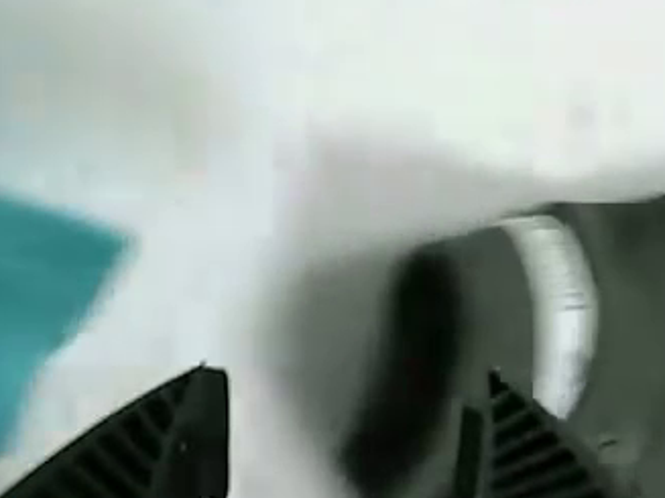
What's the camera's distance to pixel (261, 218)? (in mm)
Roughly 181 mm.
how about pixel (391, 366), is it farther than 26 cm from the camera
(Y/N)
N
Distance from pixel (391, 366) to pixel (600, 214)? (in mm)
Around 50 mm.
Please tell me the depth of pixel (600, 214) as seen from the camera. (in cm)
Its depth is about 18.0 cm.
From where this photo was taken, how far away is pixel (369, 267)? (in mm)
That's 185 mm.
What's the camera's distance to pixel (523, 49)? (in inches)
It's about 7.0 in away.
